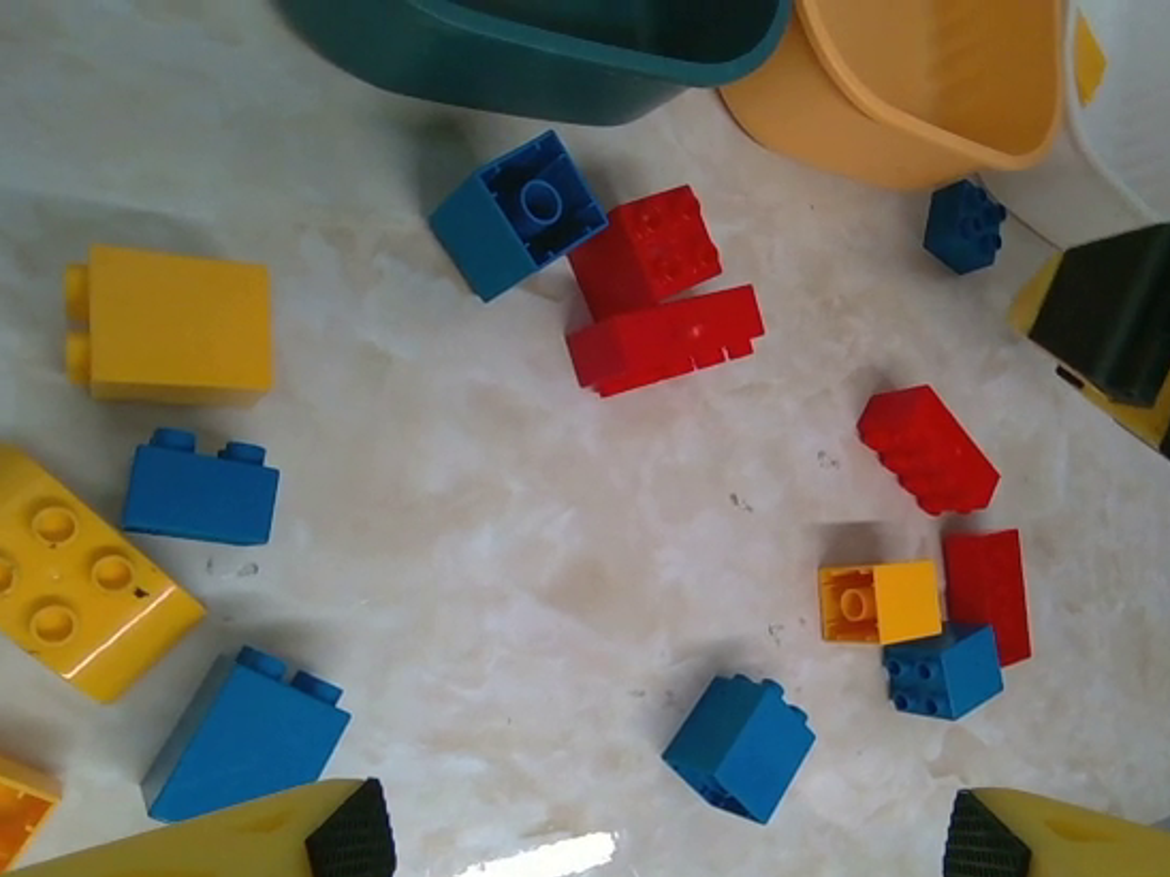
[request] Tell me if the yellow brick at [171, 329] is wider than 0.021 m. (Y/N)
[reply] Y
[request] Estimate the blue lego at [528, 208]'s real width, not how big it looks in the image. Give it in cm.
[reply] That'd be about 3.1 cm.
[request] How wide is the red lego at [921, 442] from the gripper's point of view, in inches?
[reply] Just about 1.3 in.
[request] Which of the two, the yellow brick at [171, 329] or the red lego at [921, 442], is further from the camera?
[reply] The red lego is more distant.
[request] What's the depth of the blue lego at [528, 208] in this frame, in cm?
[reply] About 25.2 cm from the camera.
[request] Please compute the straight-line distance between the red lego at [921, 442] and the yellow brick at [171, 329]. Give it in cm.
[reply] Estimated: 28.0 cm.
